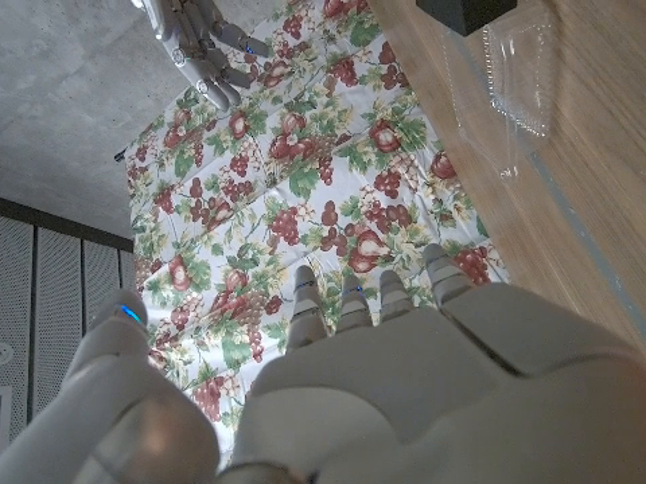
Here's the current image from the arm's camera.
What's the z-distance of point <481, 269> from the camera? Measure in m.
About 0.585 meters
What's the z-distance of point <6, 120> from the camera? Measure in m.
About 0.935 meters
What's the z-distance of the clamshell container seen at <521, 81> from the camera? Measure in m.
About 0.309 meters
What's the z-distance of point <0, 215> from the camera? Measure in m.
About 1.148 meters
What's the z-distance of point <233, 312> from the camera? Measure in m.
About 0.703 meters
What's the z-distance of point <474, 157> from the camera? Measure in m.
About 0.519 meters
